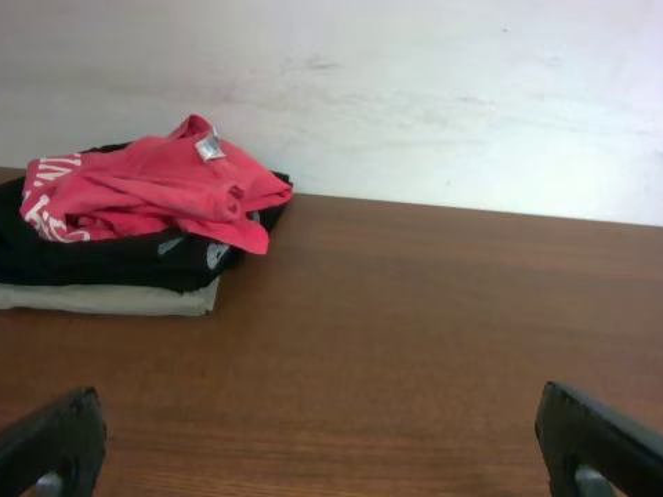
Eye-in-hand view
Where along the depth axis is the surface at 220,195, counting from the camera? 15.5 in
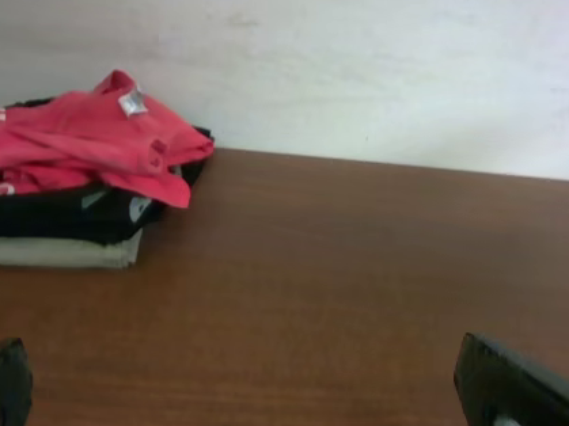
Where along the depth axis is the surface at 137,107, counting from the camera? 18.3 in
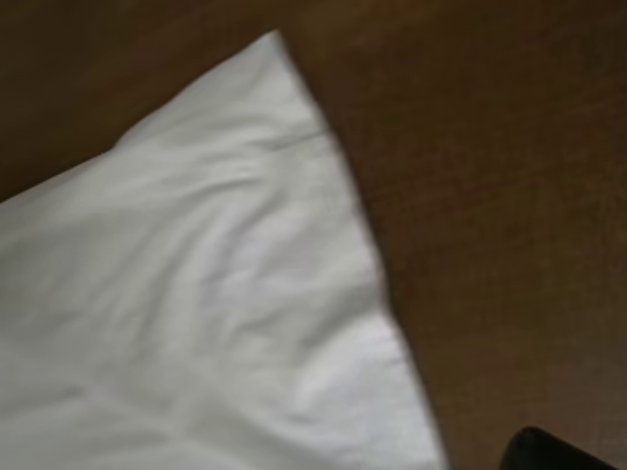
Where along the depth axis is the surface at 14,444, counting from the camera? 14.6 in
